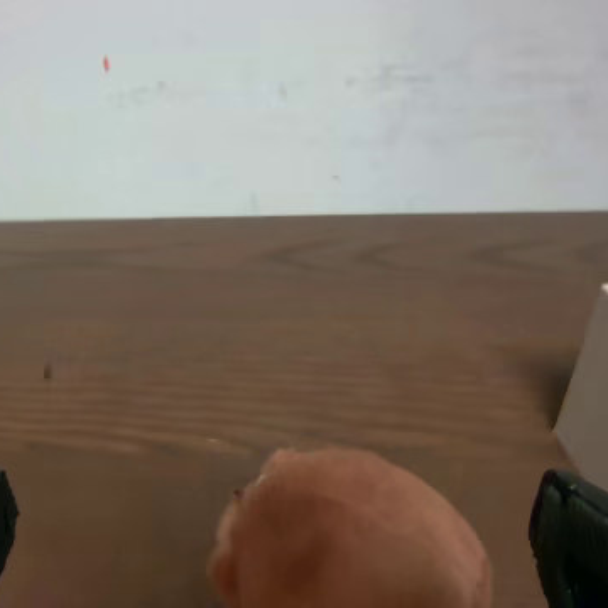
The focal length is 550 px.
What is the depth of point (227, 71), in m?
0.541
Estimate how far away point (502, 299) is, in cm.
45.5
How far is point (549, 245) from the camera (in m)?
0.534
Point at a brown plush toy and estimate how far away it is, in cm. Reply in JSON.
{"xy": [340, 534], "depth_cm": 19.0}
